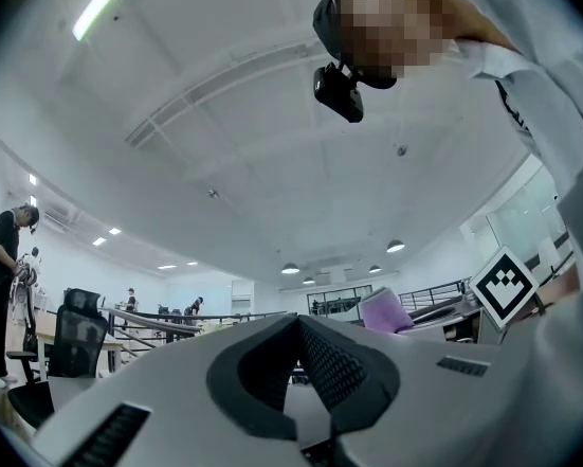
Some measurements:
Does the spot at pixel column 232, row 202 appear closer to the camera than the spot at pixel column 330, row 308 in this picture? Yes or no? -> yes
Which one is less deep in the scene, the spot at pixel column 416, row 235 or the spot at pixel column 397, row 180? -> spot at pixel column 397, row 180
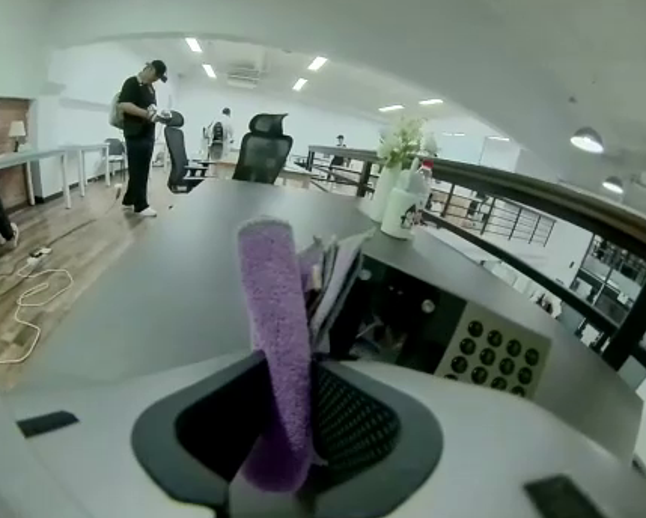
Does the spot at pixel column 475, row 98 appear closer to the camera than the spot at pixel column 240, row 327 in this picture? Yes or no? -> no
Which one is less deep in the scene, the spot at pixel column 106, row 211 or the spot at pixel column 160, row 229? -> spot at pixel column 160, row 229
